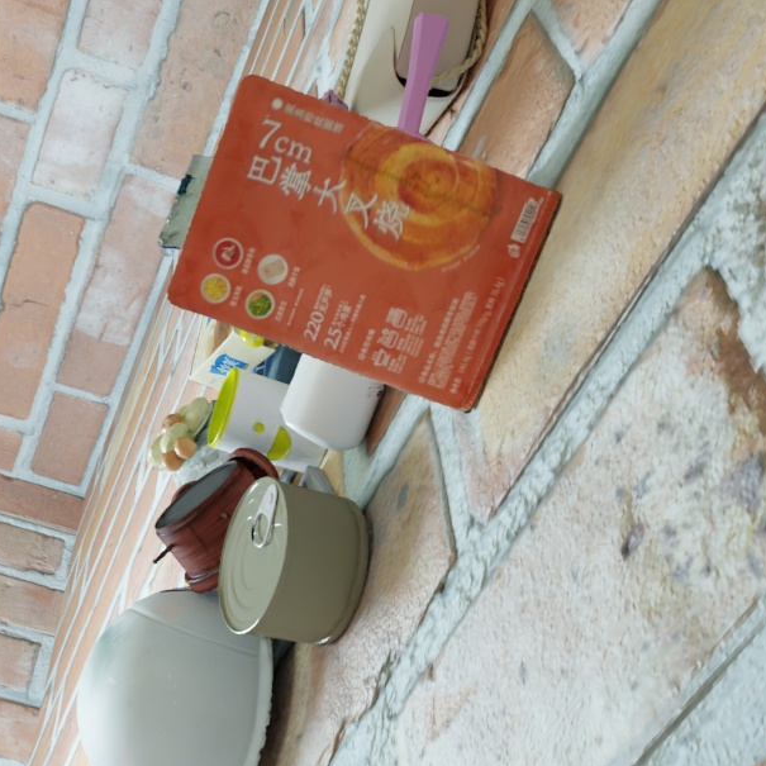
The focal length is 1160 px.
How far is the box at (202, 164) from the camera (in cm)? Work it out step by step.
Endpoints: (159, 237), (334, 91)
Physical size ≈ 20.7 cm
Size in the image = √((334 − 159)² + (237 − 91)²) = 228 px
Distance = focal length × physical size / size in the image = 1160 × 20.7 / 228 = 105.3 cm
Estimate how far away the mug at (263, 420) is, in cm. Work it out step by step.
Endpoints: (209, 419), (326, 452)
Physical size ≈ 12.0 cm
Size in the image = √((326 − 209)² + (452 − 419)²) = 122 px
Distance = focal length × physical size / size in the image = 1160 × 12.0 / 122 = 114.1 cm
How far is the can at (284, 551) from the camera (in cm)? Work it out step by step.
Endpoints: (293, 485), (293, 643)
Physical size ≈ 12.8 cm
Size in the image = 643 − 485 = 158 px
Distance = focal length × physical size / size in the image = 1160 × 12.8 / 158 = 94.0 cm
